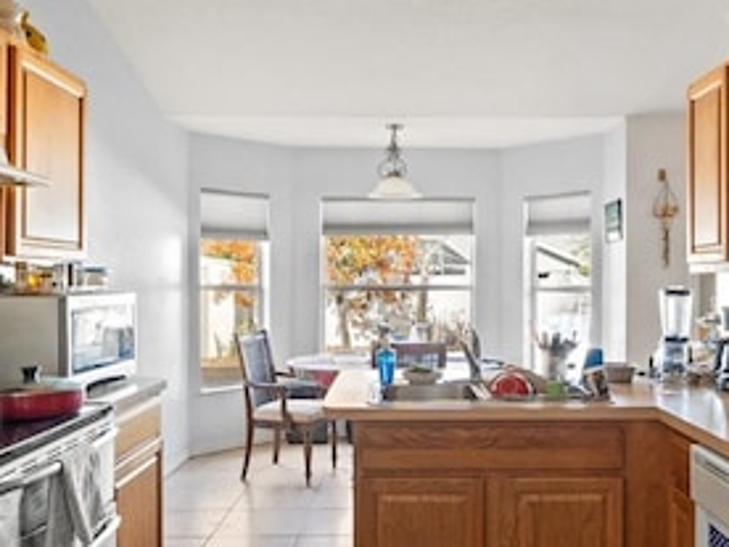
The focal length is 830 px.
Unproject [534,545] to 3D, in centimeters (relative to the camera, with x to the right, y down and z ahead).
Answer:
(58, 92, 270)

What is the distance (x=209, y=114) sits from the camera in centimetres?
594

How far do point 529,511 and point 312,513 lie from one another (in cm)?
229

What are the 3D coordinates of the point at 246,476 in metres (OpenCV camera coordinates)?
(-0.80, 1.41, 5.68)

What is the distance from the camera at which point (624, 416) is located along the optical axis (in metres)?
2.70

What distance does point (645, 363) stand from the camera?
229 inches

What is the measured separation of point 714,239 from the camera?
3044mm

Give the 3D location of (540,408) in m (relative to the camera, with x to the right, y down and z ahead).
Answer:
(0.60, 0.46, 2.74)

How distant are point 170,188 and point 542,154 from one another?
10.4 feet

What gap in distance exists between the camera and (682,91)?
208 inches

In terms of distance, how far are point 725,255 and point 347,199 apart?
15.5ft

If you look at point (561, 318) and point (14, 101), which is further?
point (561, 318)

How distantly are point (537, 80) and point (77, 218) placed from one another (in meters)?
3.02

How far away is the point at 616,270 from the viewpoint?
6.21 m

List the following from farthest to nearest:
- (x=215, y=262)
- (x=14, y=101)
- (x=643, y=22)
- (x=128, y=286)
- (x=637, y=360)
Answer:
(x=215, y=262) > (x=637, y=360) > (x=128, y=286) > (x=643, y=22) > (x=14, y=101)

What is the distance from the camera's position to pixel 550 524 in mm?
2699

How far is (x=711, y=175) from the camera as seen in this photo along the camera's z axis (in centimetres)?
305

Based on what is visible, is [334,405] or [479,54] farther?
[479,54]

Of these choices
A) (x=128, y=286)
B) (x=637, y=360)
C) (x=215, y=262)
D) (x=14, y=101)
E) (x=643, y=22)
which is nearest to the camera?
(x=14, y=101)

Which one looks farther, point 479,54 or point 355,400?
point 479,54

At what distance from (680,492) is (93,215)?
2.97m

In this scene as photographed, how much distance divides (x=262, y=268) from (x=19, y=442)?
5223 millimetres

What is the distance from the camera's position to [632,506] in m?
2.70
